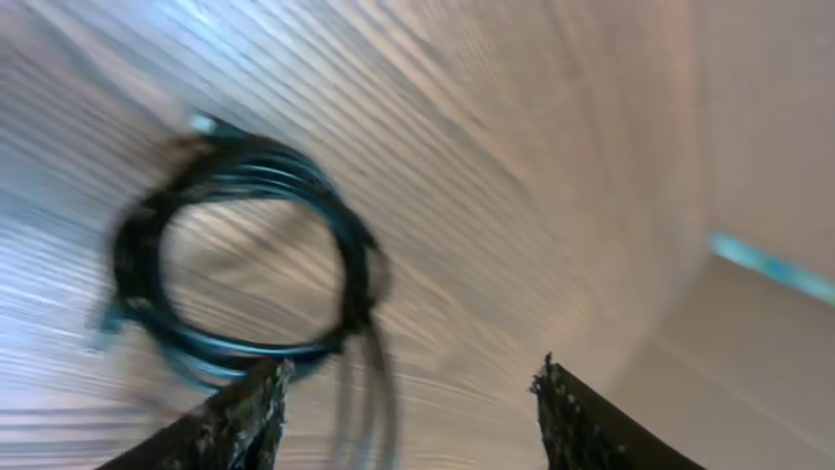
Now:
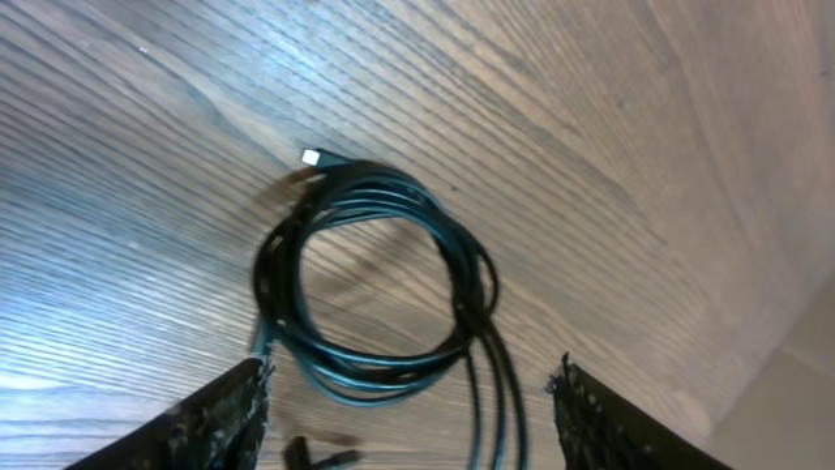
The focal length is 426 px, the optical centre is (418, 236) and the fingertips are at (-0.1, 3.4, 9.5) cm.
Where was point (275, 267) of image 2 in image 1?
[139, 242]
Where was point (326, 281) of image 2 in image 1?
[212, 257]
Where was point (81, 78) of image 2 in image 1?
out of view
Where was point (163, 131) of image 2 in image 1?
[5, 70]
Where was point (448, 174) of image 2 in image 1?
[354, 156]
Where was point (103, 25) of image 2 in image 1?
out of view
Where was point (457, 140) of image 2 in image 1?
[365, 123]
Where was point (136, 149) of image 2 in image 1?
out of view
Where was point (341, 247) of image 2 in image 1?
[233, 222]
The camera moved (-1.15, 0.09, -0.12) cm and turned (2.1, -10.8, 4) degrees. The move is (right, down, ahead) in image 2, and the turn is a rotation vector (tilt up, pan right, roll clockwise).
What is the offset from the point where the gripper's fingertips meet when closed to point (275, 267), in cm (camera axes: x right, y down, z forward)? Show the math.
Match in image 1: (139, 242)
Lens distortion: small, but the parallax is too slight for a reliable depth
Estimated depth ≈ 20.4 cm
Right of the camera = (x - centre x) · depth / focal length = (275 - 418) · 20.4 / 426 = -6.8 cm
Down from the camera = (y - centre y) · depth / focal length = (267 - 236) · 20.4 / 426 = 1.5 cm
Offset = (right, down, depth) - fingertips = (-6.8, 1.5, 20.4) - (-0.1, 3.4, 9.5) = (-6.7, -1.9, 10.9) cm
Between the fingers? no
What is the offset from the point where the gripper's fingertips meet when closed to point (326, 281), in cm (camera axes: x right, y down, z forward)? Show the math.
Match in image 1: (212, 257)
Lens distortion: small, but the parallax is too slight for a reliable depth
Estimated depth ≈ 25.6 cm
Right of the camera = (x - centre x) · depth / focal length = (326 - 418) · 25.6 / 426 = -5.5 cm
Down from the camera = (y - centre y) · depth / focal length = (281 - 236) · 25.6 / 426 = 2.7 cm
Offset = (right, down, depth) - fingertips = (-5.5, 2.7, 25.6) - (-0.1, 3.4, 9.5) = (-5.4, -0.7, 16.1) cm
Between the fingers? no
